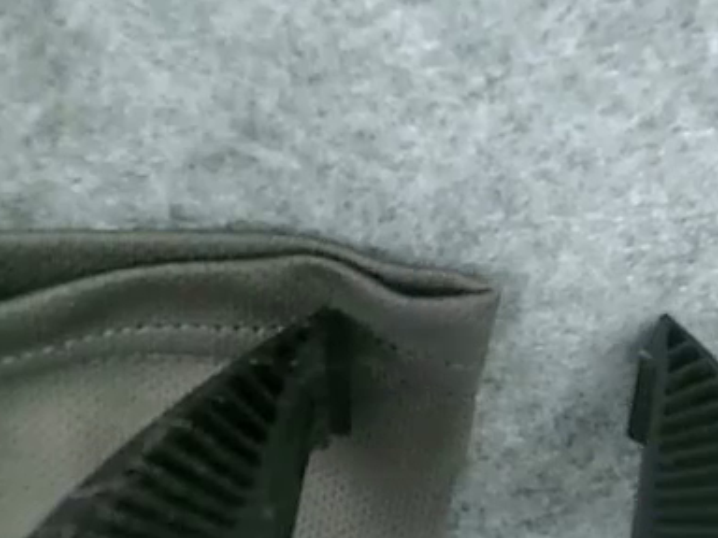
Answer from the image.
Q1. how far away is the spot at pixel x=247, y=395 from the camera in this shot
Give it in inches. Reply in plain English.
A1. It's 4.4in away.

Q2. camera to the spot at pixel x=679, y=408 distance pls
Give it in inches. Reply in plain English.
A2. It's 4.1in away.

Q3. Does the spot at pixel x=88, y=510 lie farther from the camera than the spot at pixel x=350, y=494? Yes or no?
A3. No.

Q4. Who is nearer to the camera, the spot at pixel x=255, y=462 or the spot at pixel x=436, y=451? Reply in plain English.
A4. The spot at pixel x=255, y=462, I think.

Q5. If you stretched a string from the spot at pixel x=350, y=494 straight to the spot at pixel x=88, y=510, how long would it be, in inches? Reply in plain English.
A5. 2.1in or so.

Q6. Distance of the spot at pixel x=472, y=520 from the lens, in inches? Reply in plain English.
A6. The depth is 5.5in.

